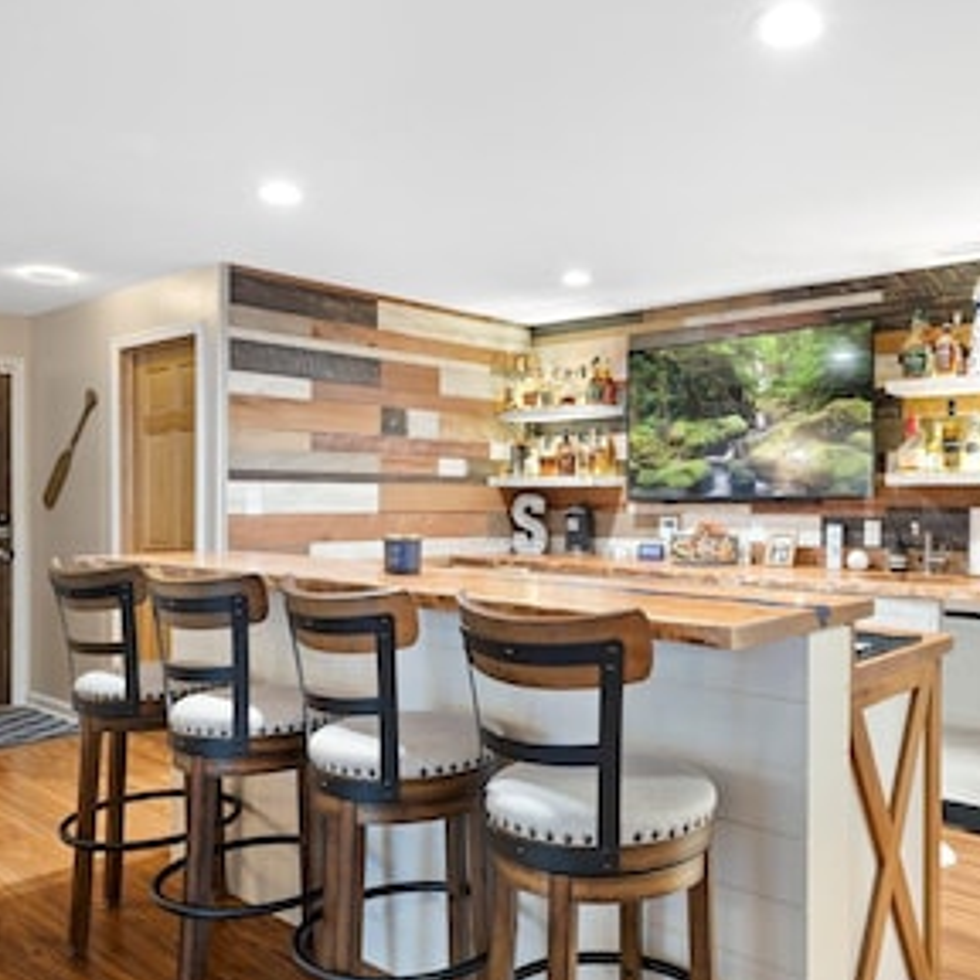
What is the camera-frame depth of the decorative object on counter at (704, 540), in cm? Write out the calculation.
Edge pixels: (667, 545), (740, 545)
Real size across the line of sight ≈ 37.3 cm
Size in the image = 740 - 667 = 73 px
Focal length ≈ 970 px
Distance from the camera = focal length * real size / size in the image = 970 * 37.3 / 73 = 495.6 cm
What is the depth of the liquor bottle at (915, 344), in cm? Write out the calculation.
Edge pixels: (921, 313), (904, 378)
Real size across the line of sight ≈ 30.0 cm
Size in the image = sqrt((921 - 904)^2 + (378 - 313)^2) = 67 px
Distance from the camera = focal length * real size / size in the image = 970 * 30.0 / 67 = 434.3 cm
